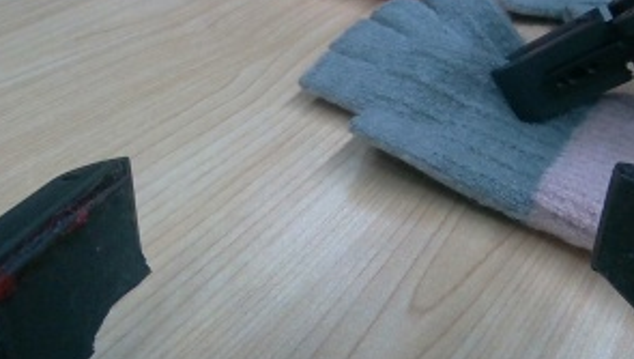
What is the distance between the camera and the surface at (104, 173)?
~84 mm
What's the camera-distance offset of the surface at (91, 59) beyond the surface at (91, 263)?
~158 mm
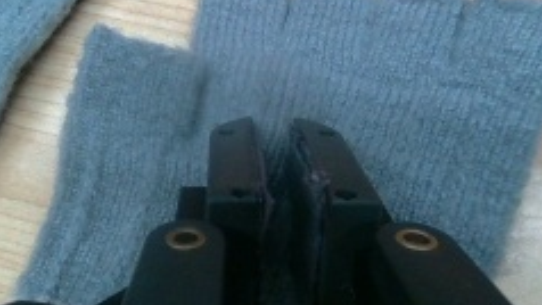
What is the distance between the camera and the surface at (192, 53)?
~104 mm
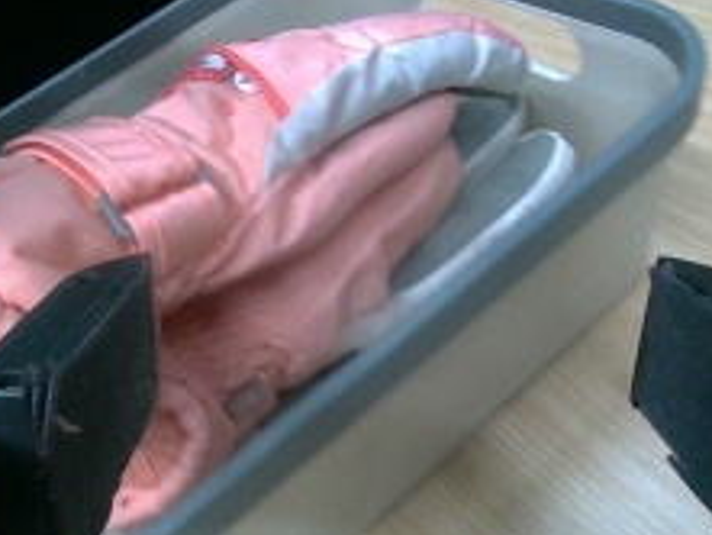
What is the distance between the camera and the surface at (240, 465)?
~143 mm
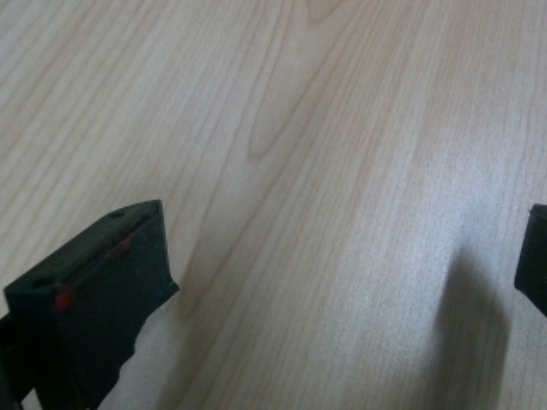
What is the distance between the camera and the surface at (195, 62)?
~132 mm
